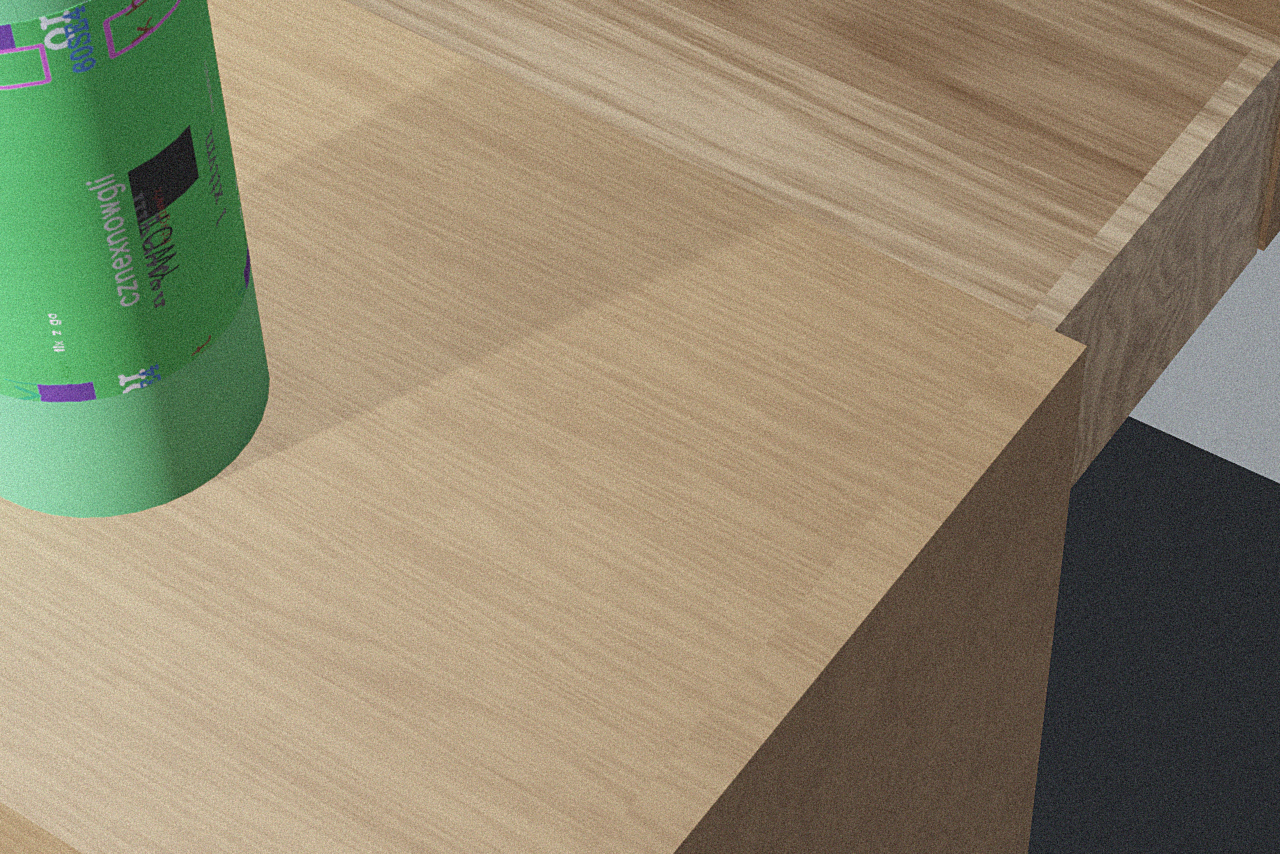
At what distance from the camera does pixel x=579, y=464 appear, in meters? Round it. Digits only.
0.75

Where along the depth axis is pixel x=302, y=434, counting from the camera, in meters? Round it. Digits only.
0.75

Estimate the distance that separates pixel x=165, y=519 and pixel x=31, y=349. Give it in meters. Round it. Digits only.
0.06

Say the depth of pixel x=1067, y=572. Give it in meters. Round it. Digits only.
1.34

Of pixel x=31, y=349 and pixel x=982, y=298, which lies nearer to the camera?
pixel x=31, y=349

